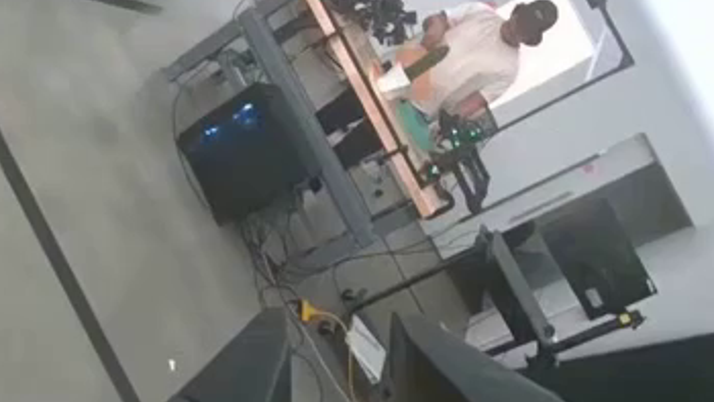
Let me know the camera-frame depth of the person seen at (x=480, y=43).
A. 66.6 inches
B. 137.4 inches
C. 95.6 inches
B
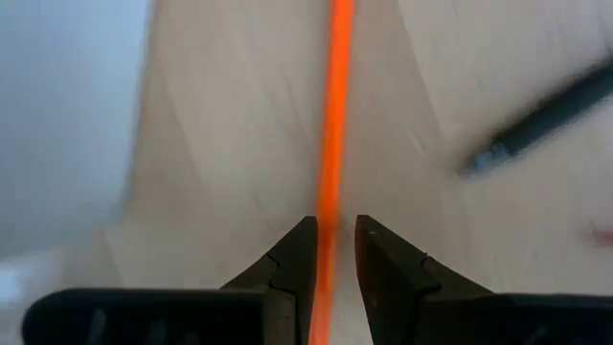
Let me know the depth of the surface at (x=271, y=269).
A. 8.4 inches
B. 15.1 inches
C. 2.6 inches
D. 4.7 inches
C
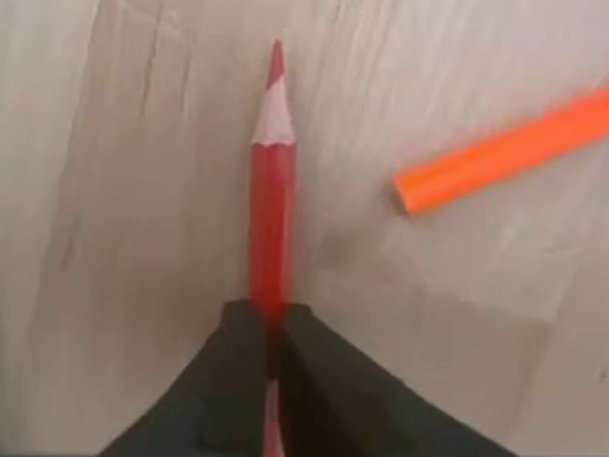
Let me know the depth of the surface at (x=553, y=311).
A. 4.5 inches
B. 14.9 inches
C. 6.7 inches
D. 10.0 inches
A
